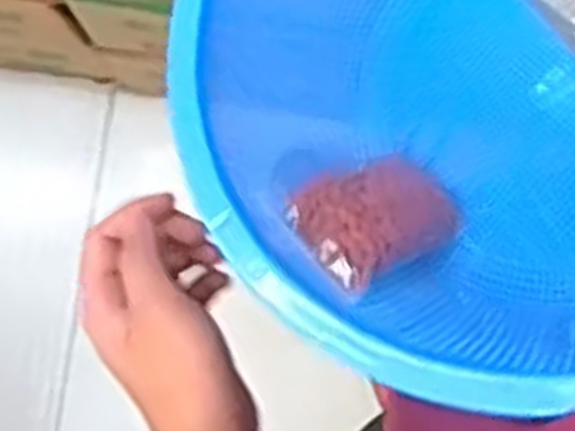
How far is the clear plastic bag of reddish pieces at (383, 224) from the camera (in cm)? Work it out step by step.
Edges: (308, 250), (438, 180)
Real span ≈ 7.6 cm
Apparent span = √((438 − 308)² + (250 − 180)²) = 148 px
Focal length ≈ 1140 px
Distance = focal length × real span ÷ apparent span = 1140 × 7.6 ÷ 148 = 58.5 cm
